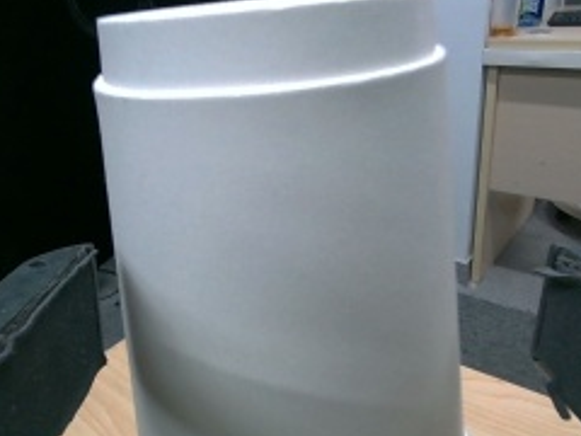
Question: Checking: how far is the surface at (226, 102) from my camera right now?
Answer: Approx. 0.08 m

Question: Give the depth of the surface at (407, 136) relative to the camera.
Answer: Approx. 0.09 m

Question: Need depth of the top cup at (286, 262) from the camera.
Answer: Approx. 0.08 m

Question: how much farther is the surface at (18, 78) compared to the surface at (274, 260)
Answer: Approx. 1.12 m

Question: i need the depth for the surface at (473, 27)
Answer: Approx. 1.35 m

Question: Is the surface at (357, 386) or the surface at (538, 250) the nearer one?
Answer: The surface at (357, 386)

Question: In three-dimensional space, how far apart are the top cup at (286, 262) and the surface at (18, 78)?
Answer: Approx. 1.33 m

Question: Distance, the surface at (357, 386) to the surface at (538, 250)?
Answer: Approx. 1.89 m

